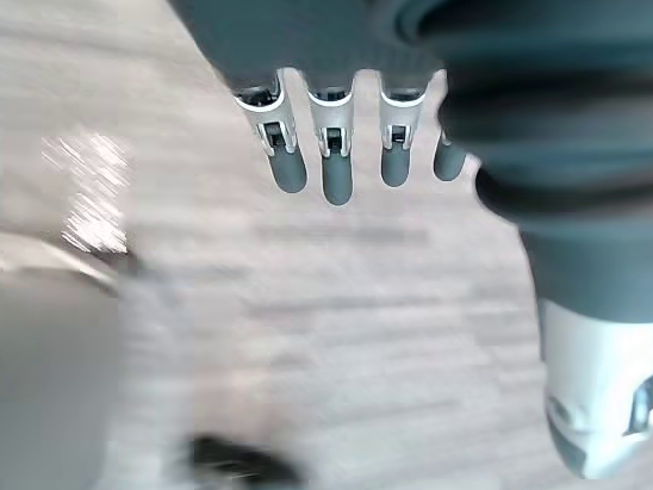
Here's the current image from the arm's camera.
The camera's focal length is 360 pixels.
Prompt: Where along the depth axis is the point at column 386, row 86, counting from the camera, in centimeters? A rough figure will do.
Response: 12 centimeters

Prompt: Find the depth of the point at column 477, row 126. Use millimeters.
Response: 58 millimeters

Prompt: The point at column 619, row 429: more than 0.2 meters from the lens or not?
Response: no

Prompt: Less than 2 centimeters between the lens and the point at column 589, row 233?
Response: no

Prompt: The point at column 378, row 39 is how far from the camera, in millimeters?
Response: 74 millimeters

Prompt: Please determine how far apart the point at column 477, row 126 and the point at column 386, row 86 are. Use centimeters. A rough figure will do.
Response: 7 centimeters

